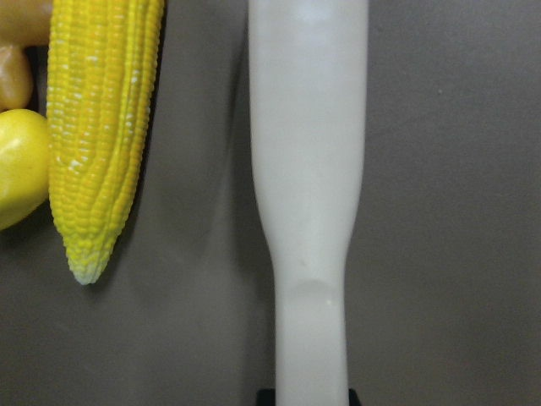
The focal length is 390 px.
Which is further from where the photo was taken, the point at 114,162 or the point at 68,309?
the point at 68,309

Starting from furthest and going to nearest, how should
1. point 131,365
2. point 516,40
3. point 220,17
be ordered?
point 131,365
point 220,17
point 516,40

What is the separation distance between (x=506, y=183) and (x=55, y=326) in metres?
0.28

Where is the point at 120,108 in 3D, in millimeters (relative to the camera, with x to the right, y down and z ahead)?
(-75, -46, 195)

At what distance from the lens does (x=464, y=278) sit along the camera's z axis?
0.20m

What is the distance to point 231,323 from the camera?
233 mm

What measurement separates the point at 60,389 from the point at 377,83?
10.97 inches

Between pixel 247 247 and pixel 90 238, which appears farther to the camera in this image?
pixel 247 247

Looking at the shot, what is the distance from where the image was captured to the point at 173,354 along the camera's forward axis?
0.24m

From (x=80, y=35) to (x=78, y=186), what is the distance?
0.237 feet

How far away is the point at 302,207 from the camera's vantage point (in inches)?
4.97

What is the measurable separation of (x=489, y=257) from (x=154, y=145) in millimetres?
195

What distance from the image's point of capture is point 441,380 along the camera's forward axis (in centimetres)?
21.2

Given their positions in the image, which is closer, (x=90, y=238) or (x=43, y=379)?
(x=90, y=238)

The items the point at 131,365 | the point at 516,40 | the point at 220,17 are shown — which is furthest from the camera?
the point at 131,365

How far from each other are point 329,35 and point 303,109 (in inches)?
0.97

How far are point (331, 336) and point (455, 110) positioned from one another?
5.41 inches

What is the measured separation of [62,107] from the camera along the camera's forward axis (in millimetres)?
189

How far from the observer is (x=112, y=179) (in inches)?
7.90

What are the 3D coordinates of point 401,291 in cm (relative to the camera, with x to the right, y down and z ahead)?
(7.1, 4.9, 21.2)

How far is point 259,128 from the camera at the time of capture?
131 millimetres

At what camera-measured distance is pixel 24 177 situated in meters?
0.20

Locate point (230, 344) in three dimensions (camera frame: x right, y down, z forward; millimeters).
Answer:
(-25, 86, 234)
